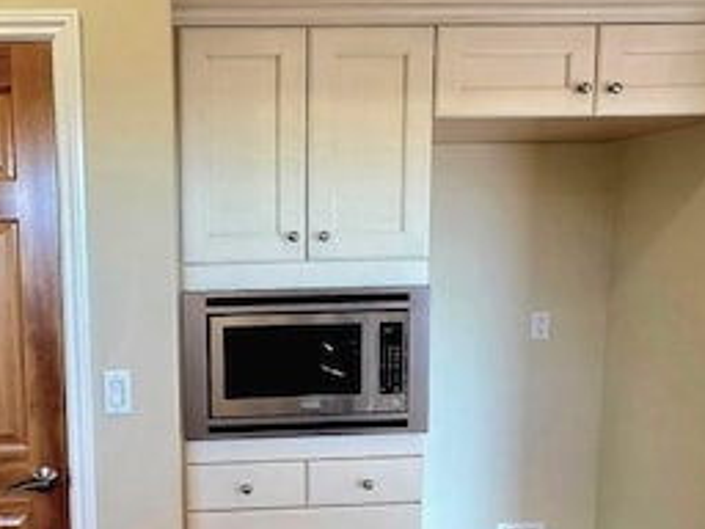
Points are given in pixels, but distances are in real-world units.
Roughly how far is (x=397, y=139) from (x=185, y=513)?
4.39 feet

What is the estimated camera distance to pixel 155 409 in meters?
1.82

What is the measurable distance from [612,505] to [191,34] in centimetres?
249

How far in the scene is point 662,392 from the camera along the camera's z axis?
297 cm

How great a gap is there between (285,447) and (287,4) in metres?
1.34

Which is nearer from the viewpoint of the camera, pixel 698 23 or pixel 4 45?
pixel 4 45

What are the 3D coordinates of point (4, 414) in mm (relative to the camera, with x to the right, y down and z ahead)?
(-933, 401, 1714)

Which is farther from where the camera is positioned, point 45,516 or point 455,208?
point 455,208

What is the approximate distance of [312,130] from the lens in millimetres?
2245

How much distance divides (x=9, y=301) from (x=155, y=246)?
1.36ft

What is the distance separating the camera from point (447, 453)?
309cm

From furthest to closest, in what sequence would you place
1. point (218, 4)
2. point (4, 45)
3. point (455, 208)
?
point (455, 208)
point (218, 4)
point (4, 45)

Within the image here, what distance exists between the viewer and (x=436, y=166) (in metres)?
3.02

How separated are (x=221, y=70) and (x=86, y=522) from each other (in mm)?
1365

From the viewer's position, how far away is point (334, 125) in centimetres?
227

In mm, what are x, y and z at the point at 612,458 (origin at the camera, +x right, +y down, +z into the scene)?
(976, 802, 3203)

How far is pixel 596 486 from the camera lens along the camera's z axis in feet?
10.8

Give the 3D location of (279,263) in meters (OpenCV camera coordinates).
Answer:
(-0.25, 0.00, 2.23)

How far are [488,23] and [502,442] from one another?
5.43 ft

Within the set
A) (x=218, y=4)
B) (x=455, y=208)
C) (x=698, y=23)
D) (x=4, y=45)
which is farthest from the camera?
(x=455, y=208)

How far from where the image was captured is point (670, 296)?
2945 mm

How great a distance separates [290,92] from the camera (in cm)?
222

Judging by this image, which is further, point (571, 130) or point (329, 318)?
point (571, 130)
